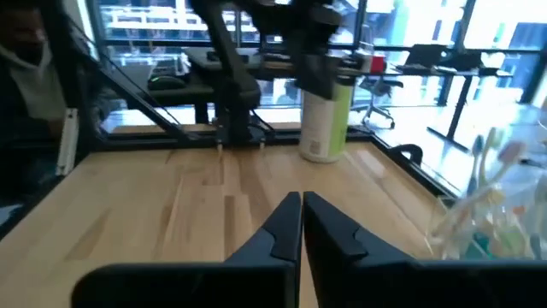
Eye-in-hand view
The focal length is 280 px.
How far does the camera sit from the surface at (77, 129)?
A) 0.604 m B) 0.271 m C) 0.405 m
A
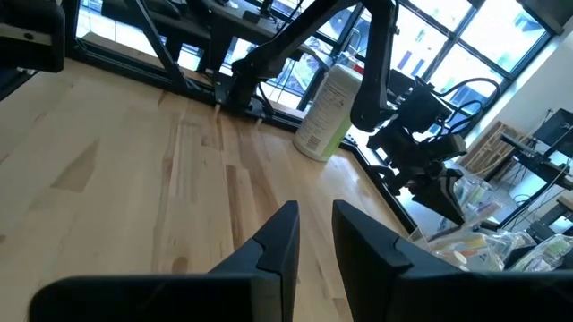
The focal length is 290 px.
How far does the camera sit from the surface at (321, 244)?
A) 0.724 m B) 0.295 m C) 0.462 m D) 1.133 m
C
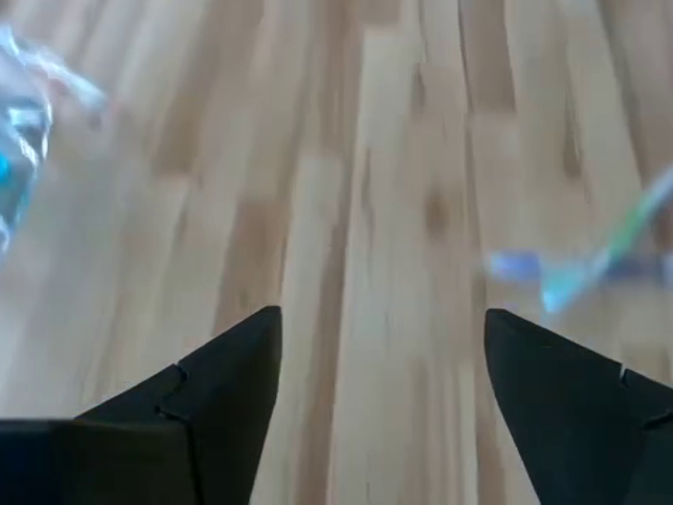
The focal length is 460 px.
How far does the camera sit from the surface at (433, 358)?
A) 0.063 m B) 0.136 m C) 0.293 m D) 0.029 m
C
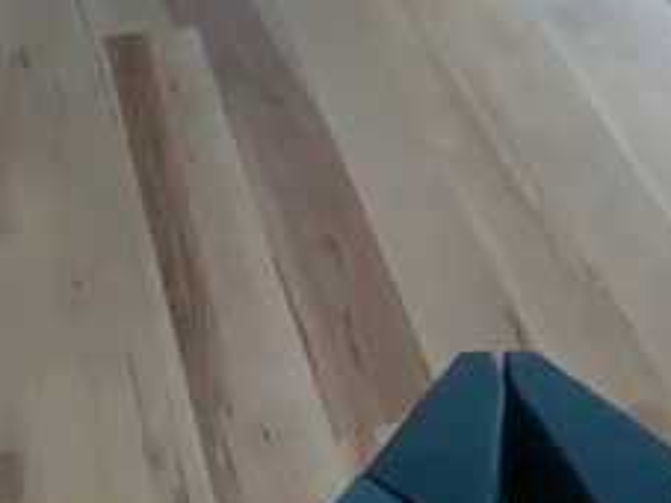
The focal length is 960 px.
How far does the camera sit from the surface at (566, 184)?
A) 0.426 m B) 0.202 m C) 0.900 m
A
